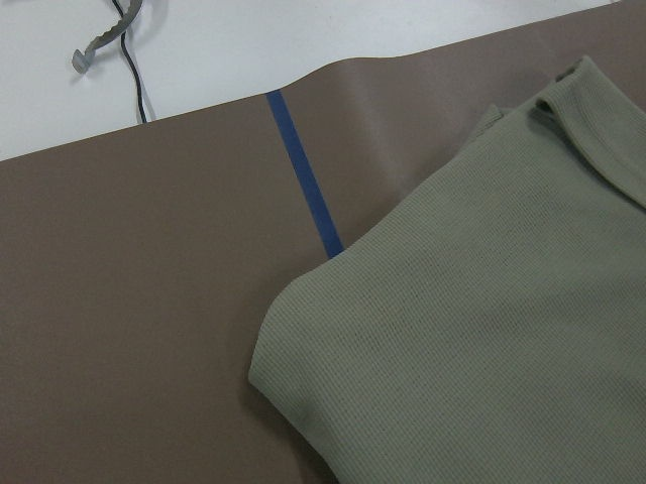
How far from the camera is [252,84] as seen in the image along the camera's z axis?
0.452 m

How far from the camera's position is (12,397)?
238 millimetres

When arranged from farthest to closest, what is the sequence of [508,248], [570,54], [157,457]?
[570,54] → [508,248] → [157,457]

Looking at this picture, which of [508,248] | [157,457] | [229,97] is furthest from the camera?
[229,97]

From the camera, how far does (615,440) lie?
0.235 metres

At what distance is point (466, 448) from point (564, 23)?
1.027ft

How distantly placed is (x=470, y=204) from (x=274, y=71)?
0.266 m

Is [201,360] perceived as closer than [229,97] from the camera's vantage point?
Yes

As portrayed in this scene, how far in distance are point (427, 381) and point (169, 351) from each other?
136mm

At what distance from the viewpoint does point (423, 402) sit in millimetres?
239

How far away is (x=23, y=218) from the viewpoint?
0.277m

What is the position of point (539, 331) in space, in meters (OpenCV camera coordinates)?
(0.118, 0.047, 0.256)

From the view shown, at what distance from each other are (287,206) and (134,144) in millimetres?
107

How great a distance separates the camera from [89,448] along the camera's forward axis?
23.0cm

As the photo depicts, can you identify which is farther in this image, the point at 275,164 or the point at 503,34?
the point at 503,34

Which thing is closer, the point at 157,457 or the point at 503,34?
the point at 157,457

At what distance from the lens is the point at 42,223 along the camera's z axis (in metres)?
0.276

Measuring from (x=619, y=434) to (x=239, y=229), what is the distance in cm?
22.9

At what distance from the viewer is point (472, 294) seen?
0.863 ft

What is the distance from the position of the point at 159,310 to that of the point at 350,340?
0.346ft

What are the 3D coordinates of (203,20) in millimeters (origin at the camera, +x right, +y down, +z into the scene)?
(-124, -231, 483)

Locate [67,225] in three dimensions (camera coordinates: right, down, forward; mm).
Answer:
(-151, -11, 276)

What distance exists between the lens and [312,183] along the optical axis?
0.290m
